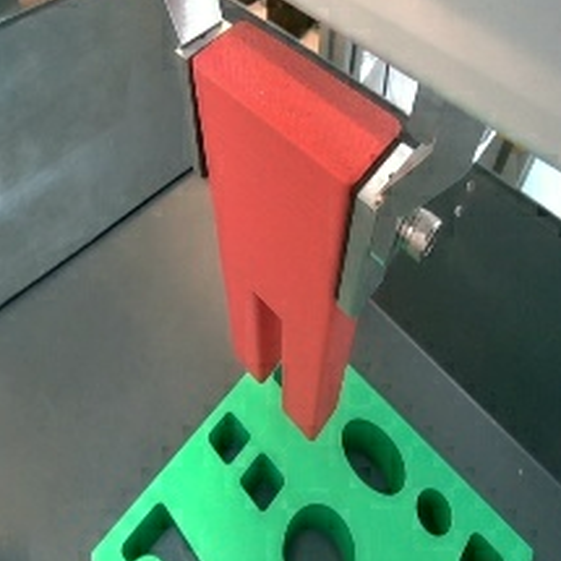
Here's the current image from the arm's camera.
Between the prongs at <296, 358> and the spot at pixel <228, 468>, which is at greater depth? Tell me briefly.
The spot at pixel <228, 468>, I'd say.

Between the spot at pixel <343, 457> and the spot at pixel <468, 150>, which is at greater depth? Tell me briefly.
The spot at pixel <343, 457>, I'd say.

Between the spot at pixel <92, 277> and the spot at pixel <121, 481>, which is at greater depth? Tell me briefly.
The spot at pixel <92, 277>, I'd say.

Between the spot at pixel <358, 384> and the spot at pixel <241, 210>, which is at greater depth? Tell me briefly.
The spot at pixel <358, 384>, I'd say.

The prongs at <296, 358> and the spot at pixel <343, 457>: distance (m)? Tell me briefly.
It's about 0.172 m.

I want to know how far the spot at pixel <241, 210> is from the spot at pixel <228, 468>. (Unit: m) Tell me briefly.
0.215 m

